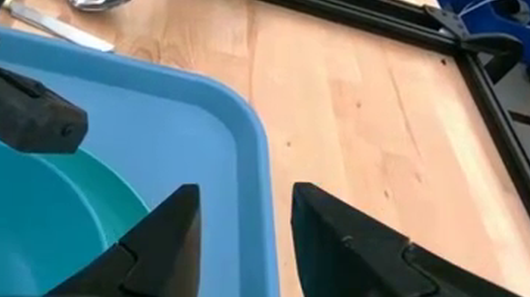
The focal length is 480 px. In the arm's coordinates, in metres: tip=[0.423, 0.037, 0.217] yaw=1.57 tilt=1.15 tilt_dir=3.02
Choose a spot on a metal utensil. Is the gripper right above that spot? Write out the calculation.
Metal utensil: pixel (24, 13)
Spot straight below the gripper: below the picture
Gap right in the picture ≈ -0.127 m
Gap up in the picture ≈ 0.318 m
Picture right, in the arm's axes = (cos(yaw), sin(yaw)) = (cos(1.57), sin(1.57)) = (0.001, 1.000)
Picture up, in the arm's axes = (-sin(yaw), cos(yaw)) = (-1.000, 0.001)
Move = gap right * picture right + gap up * picture up = -0.127 * (0.001, 1.000) + 0.318 * (-1.000, 0.001) = (-0.318, -0.127) m
Target = tip + move = (0.423, 0.037) + (-0.318, -0.127) = (0.105, -0.090) m
Length of the move = sqrt((-0.318)^2 + (-0.127)^2) = 0.342 m
Lined up (within 0.02 m)? 0.342 >= 0.02, so no
